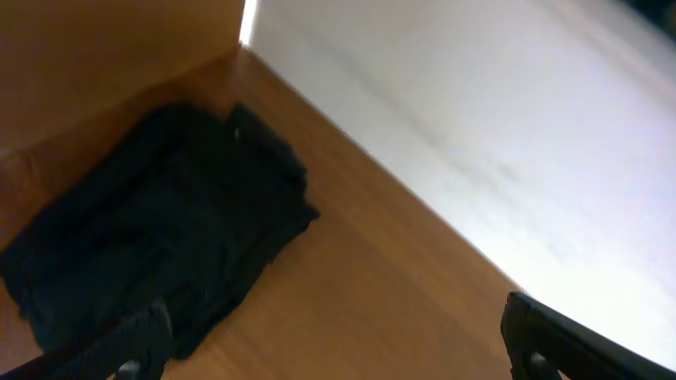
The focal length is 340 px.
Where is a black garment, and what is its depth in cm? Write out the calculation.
Location: (170, 227)
Edges: (89, 174), (231, 310)
Size in pixels = √((231 - 89)² + (310 - 174)²) = 197 px
Real size ≈ 23.3 cm
Distance = focal length · real size / size in pixels = 340 · 23.3 / 197 = 40.2 cm
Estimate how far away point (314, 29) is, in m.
0.575
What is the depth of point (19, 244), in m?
0.350
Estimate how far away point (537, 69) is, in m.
0.422
